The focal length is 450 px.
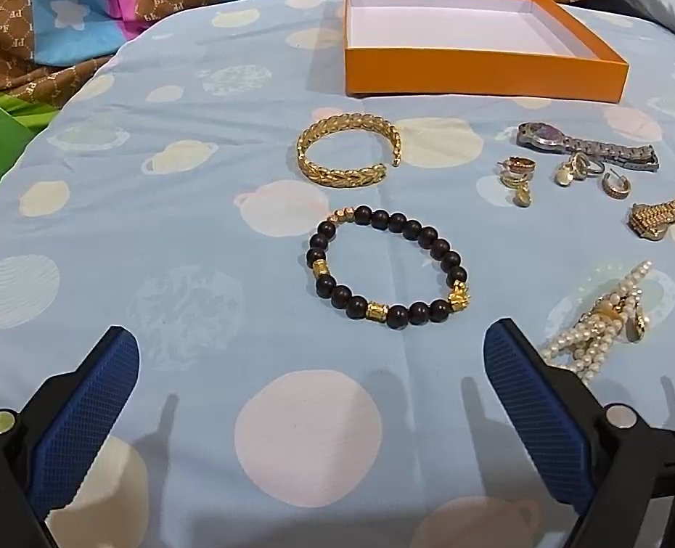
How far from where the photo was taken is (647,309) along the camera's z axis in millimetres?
158

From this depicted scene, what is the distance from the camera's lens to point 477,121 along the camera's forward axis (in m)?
0.250

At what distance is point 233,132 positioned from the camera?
0.255 metres

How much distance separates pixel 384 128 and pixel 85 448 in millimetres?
219

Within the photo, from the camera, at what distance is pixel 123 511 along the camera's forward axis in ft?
0.398

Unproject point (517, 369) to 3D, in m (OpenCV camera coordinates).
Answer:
(0.043, 0.024, 0.100)

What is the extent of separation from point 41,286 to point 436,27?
14.62 inches

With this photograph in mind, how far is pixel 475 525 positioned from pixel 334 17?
41.7 cm

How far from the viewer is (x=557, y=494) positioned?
76mm

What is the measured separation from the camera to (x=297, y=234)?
199 millimetres

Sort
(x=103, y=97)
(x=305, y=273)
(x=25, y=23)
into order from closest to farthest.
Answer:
(x=305, y=273)
(x=103, y=97)
(x=25, y=23)

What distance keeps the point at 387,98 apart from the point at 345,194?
98 millimetres

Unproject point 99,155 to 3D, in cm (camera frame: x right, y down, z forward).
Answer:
(-15.2, -7.1, 24.9)

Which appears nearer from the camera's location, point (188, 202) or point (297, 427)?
point (297, 427)

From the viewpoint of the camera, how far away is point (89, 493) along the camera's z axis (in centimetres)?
12.3

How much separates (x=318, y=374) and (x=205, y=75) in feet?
0.862

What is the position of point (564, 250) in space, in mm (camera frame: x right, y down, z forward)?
(102, -7, 183)

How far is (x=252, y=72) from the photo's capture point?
30.9cm

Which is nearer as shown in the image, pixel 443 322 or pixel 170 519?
pixel 170 519

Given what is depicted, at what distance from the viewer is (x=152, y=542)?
0.115 metres

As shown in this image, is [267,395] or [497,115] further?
[497,115]

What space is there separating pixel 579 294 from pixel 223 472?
15.1 centimetres

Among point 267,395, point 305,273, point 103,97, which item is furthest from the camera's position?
point 103,97
